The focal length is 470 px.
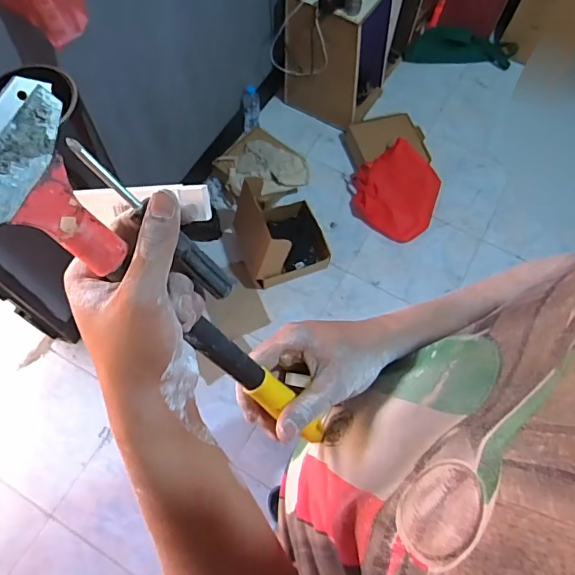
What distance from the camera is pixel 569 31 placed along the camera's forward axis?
2060mm

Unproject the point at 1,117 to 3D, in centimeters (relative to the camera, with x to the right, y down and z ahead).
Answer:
(-15.4, -9.1, 25.4)

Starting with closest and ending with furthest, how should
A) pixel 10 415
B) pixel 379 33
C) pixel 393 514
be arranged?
pixel 393 514 → pixel 10 415 → pixel 379 33

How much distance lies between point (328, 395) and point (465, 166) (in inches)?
70.26

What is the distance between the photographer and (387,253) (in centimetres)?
179.3

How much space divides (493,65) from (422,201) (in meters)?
0.908

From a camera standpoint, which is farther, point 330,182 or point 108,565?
point 330,182

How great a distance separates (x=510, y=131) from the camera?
2043mm

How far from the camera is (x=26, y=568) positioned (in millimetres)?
1353

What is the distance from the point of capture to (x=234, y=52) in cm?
167.8

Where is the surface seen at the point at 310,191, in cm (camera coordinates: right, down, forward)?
(8.9, -36.9, 181.8)

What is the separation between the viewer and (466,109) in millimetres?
2072

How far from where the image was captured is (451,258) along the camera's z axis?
1774mm

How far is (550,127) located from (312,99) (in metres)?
1.057

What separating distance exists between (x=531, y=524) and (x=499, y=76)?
7.798 ft

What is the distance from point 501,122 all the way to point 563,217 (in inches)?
20.14

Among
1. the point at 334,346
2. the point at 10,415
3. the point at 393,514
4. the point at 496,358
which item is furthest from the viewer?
the point at 10,415

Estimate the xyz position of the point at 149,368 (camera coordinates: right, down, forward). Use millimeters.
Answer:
(-82, 48, 281)

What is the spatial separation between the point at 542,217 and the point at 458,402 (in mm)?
1808

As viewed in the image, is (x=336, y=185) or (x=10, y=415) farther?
(x=336, y=185)

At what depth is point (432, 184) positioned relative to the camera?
1805 millimetres

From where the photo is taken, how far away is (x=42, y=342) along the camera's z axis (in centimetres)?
157.2

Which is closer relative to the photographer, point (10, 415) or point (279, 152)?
point (10, 415)
